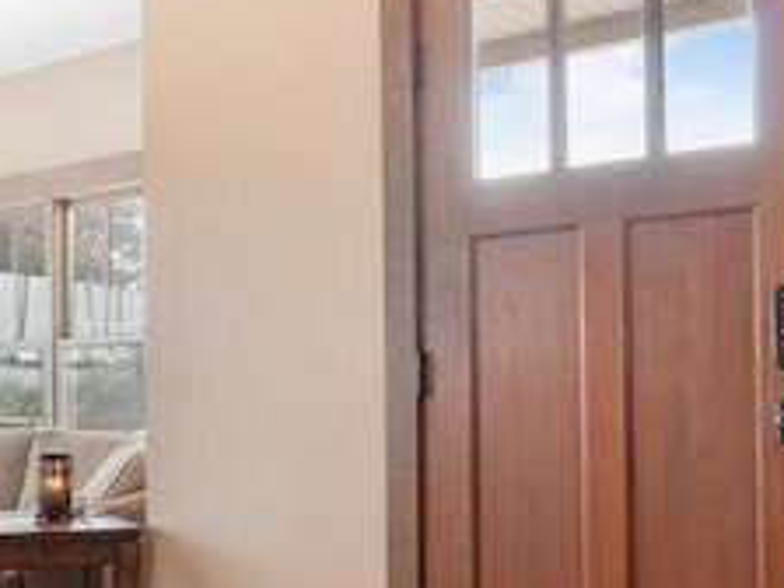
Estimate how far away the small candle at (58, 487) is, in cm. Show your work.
Edges: (55, 450), (55, 524)
Real size ~ 20.9 cm
Size in pixels = 524 - 450 = 74 px
Focal length ~ 1150 px
Distance = focal length * real size / size in pixels = 1150 * 20.9 / 74 = 324.8 cm
